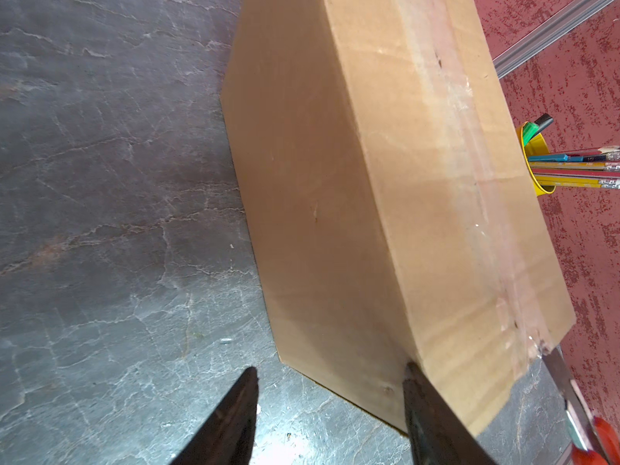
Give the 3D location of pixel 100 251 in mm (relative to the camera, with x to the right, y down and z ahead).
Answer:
(-138, 12, 187)

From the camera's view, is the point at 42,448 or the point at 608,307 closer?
the point at 42,448

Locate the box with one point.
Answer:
(345,202)

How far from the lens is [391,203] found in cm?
8.5

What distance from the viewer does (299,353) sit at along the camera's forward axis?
0.176 metres

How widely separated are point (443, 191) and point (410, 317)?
47 mm

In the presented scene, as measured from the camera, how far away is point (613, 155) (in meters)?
0.269

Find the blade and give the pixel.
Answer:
[554,370]

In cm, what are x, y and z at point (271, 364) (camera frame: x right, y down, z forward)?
(-3.1, 10.2, 22.1)

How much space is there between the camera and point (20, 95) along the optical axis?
7.30 inches

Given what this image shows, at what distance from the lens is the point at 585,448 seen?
0.354ft

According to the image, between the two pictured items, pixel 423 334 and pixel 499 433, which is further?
pixel 499 433

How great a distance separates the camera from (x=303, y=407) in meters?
0.226

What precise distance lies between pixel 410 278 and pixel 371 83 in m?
0.064

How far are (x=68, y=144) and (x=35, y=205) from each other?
0.043m

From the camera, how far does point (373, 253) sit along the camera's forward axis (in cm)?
8.9

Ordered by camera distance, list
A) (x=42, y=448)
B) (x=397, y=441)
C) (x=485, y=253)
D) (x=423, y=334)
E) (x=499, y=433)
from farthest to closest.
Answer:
(x=499, y=433) > (x=397, y=441) > (x=42, y=448) > (x=485, y=253) > (x=423, y=334)

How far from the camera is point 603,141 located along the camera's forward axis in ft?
1.493

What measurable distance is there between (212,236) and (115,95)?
12.2cm
